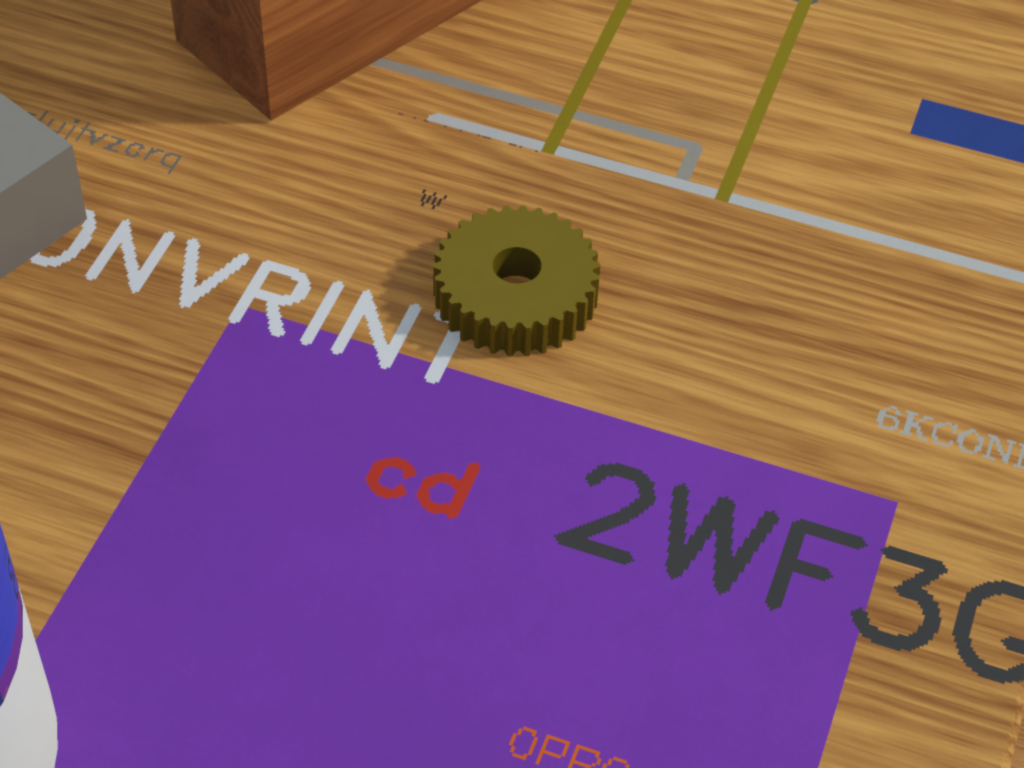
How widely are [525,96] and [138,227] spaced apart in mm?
102

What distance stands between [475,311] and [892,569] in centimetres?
10.6

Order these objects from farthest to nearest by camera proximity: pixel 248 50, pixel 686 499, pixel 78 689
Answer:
pixel 248 50, pixel 686 499, pixel 78 689

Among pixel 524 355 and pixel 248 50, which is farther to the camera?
pixel 248 50

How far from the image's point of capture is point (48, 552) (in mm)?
409

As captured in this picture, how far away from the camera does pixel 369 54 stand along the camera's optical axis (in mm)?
500

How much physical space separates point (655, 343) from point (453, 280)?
0.047m

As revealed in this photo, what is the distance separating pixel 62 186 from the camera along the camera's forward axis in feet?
1.492

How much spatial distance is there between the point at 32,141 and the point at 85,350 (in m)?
0.049

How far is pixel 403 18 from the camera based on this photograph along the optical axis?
501 millimetres

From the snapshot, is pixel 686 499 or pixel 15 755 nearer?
pixel 15 755

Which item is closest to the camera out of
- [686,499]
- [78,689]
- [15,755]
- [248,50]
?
[15,755]

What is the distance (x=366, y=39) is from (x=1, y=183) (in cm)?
10.2

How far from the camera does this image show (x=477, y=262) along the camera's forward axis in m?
0.449

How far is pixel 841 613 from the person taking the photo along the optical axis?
0.404 m

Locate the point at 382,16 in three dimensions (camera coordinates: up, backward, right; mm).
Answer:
(91, -495, -32)

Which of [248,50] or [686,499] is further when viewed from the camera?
[248,50]

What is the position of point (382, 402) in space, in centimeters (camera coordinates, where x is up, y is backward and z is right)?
(-0.4, -43.5, -2.8)

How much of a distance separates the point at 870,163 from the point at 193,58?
17.0cm

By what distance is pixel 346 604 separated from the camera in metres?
0.402

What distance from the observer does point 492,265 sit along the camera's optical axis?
0.450m

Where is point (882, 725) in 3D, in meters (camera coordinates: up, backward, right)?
(-0.066, -0.388, 0.072)

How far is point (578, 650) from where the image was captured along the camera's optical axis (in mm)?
397
